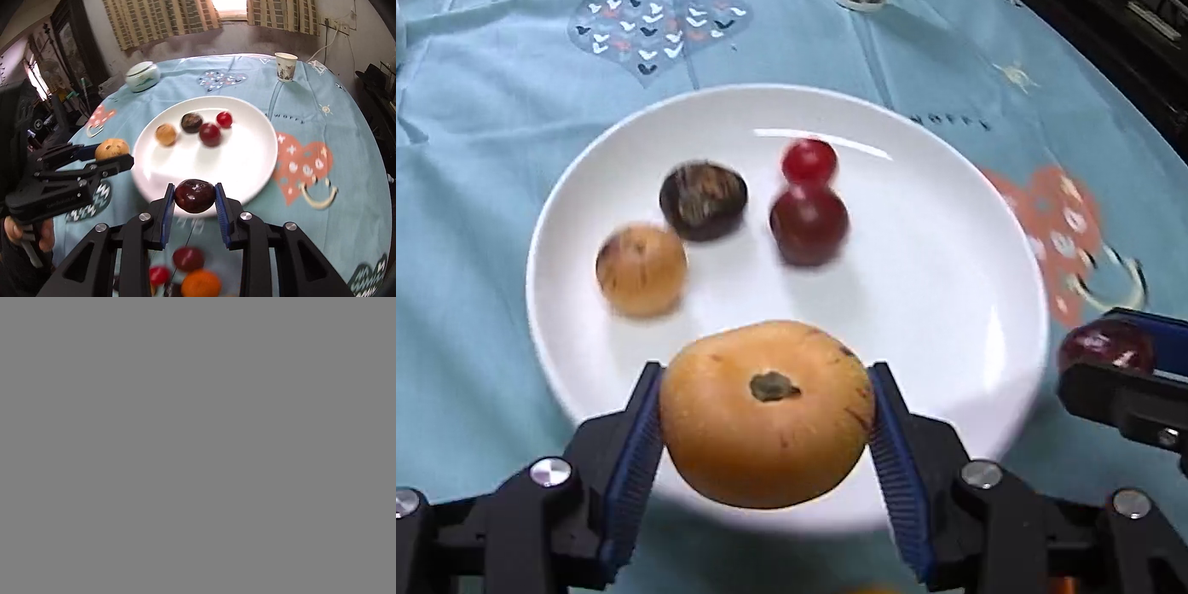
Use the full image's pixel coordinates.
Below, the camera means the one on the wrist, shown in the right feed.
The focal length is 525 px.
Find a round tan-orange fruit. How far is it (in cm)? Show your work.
Location: (766, 412)
Edges: (663, 441), (872, 391)
Span in pixels = √((872 − 663)² + (441 − 391)²) = 215 px
Actual span ≈ 4.4 cm
Depth = focal length × actual span / span in pixels = 525 × 4.4 / 215 = 10.7 cm
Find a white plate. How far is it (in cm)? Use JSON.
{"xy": [944, 243], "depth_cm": 29.0}
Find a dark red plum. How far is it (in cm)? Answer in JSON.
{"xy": [806, 226], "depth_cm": 25.2}
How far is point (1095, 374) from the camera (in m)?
0.121
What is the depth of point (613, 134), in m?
0.278
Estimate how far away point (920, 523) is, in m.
0.071
